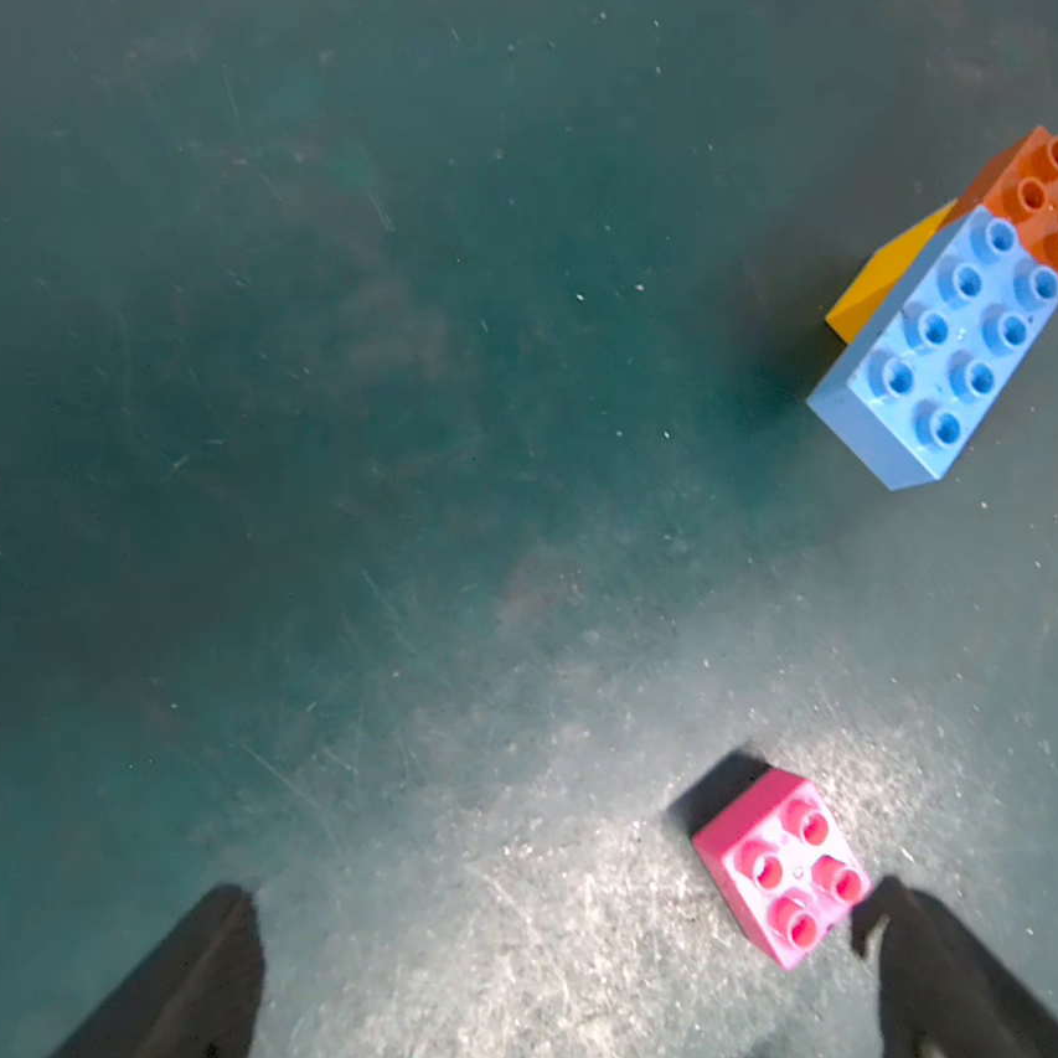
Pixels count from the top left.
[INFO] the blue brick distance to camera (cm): 18.8
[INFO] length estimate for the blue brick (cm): 6.3
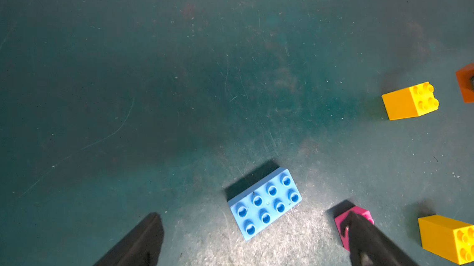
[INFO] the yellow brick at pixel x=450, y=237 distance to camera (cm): 21.9
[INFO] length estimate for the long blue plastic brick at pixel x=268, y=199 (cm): 6.1
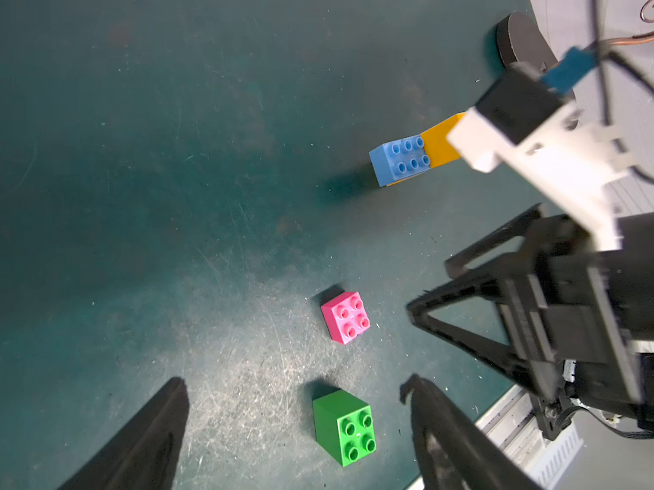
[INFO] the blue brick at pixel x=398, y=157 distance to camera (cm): 25.0
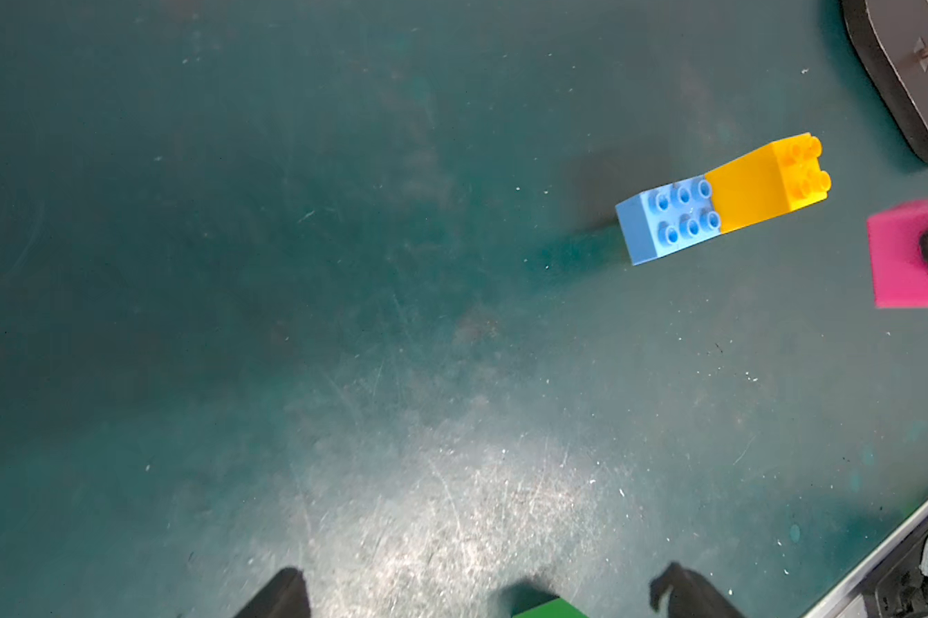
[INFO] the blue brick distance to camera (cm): 23.1
